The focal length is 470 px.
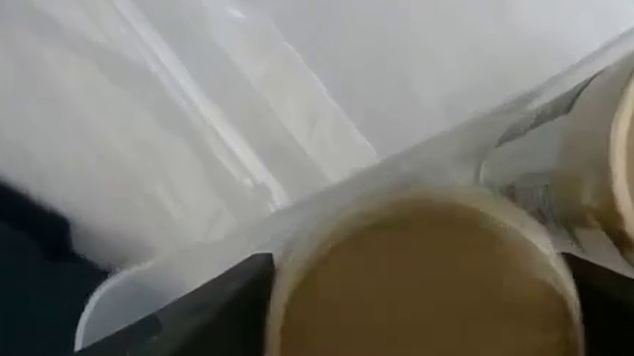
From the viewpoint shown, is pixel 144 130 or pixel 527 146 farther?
pixel 144 130

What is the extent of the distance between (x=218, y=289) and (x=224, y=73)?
0.478 feet

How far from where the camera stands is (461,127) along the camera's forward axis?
7.81 inches

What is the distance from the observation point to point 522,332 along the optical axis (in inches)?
3.23

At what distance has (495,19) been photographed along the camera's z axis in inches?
7.82

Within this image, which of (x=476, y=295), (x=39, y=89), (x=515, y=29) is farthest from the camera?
(x=39, y=89)

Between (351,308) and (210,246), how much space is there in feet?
0.443

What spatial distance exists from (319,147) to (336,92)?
2.5 cm

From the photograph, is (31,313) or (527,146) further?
(31,313)

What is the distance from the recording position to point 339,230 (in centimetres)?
8.7

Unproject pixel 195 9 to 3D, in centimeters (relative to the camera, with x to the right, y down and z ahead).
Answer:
(-5.3, -7.4, 21.6)

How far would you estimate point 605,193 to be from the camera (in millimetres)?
87

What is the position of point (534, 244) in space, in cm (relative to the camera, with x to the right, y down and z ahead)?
(4.0, 1.2, 8.3)

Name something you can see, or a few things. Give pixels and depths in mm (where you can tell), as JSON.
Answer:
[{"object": "clear tray", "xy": [189, 270]}, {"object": "tan-topped jar", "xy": [425, 321], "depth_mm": 84}]

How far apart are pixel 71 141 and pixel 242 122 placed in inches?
3.00

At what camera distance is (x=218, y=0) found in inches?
8.45

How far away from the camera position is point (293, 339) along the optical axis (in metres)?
0.087

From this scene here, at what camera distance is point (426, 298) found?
8.4 centimetres
